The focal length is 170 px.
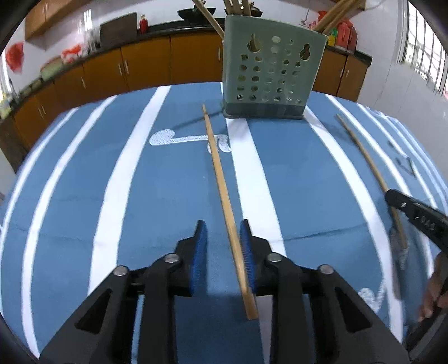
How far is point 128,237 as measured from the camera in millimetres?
121

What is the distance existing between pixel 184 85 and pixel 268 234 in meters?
0.323

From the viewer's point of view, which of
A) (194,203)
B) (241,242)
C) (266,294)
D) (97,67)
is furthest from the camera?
(97,67)

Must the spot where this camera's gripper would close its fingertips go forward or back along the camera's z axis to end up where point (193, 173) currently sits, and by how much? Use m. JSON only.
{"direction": "forward", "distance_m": 0.034}

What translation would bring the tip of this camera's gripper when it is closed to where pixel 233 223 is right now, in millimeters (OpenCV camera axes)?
(8, -2, 1)

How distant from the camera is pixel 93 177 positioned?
15.9cm

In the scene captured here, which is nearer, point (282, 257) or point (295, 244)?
point (282, 257)

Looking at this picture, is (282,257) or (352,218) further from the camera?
(352,218)

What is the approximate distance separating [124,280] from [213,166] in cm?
13.4

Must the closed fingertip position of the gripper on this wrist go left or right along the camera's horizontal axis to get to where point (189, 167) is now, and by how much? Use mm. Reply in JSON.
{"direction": "left", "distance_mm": 34}

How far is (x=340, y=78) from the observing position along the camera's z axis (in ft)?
3.876

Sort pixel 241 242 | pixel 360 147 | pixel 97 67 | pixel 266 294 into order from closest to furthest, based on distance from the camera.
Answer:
pixel 266 294 → pixel 241 242 → pixel 360 147 → pixel 97 67

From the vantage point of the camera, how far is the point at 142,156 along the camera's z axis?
0.181 meters

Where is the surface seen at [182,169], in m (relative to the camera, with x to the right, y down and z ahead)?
(-0.041, -0.012, 0.168)

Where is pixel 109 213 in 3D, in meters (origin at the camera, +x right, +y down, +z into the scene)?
(-0.105, 0.029, 0.133)

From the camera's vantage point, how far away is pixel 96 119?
0.244m

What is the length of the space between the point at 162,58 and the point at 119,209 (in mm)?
1289

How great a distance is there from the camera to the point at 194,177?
0.532 ft

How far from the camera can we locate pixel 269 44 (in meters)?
0.148

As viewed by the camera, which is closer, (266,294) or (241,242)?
(266,294)

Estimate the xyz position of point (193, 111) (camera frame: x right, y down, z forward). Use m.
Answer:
(-0.045, -0.105, 0.243)

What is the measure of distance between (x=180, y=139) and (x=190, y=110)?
0.240ft

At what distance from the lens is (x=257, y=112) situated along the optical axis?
0.753 feet

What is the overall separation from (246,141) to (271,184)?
6.6cm

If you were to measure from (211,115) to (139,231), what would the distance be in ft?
0.596

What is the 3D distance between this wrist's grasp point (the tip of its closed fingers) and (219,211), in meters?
0.015

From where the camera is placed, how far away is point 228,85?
0.196 m
